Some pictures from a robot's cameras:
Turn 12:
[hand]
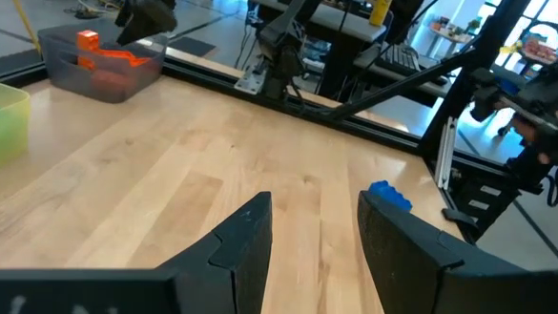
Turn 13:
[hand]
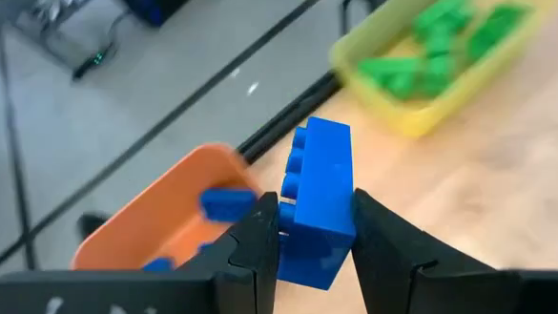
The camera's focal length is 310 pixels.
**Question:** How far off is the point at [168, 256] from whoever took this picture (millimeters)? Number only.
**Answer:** 359

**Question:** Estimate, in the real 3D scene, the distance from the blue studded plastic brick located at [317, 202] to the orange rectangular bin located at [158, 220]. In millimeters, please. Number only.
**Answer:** 286

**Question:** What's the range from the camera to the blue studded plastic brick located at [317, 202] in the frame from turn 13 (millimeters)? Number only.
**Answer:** 99

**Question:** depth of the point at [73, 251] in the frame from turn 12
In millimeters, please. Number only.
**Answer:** 284

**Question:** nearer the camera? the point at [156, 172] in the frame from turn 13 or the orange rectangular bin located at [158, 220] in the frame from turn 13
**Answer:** orange rectangular bin located at [158, 220] in the frame from turn 13

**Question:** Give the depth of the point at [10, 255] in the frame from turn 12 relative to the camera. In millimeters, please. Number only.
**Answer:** 266

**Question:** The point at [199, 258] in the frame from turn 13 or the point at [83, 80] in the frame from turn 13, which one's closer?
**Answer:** point at [199, 258] in the frame from turn 13

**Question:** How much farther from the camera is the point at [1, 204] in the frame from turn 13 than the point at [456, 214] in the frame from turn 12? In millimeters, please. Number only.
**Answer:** 1331

